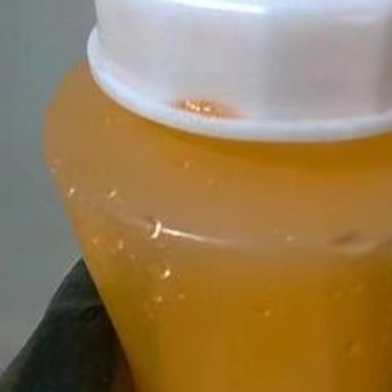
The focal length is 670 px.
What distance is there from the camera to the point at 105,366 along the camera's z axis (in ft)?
0.211

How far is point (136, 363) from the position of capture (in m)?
0.070

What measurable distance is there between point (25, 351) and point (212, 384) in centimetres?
1.9

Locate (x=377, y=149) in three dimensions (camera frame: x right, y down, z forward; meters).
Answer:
(0.017, -0.004, 0.061)

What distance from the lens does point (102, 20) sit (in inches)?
2.50

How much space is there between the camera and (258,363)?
61mm

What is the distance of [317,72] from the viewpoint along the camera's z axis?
56 millimetres

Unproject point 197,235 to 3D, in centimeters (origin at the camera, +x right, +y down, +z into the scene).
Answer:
(0.0, 0.3, 5.5)

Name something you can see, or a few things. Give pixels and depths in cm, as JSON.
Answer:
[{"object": "orange bottle", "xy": [274, 273], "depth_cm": 5.5}]

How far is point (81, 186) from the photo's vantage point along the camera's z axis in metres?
0.062

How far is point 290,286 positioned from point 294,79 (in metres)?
0.017

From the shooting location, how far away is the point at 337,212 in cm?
5.6

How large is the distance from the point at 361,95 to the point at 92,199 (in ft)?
0.085

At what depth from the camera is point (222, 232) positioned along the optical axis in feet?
0.180
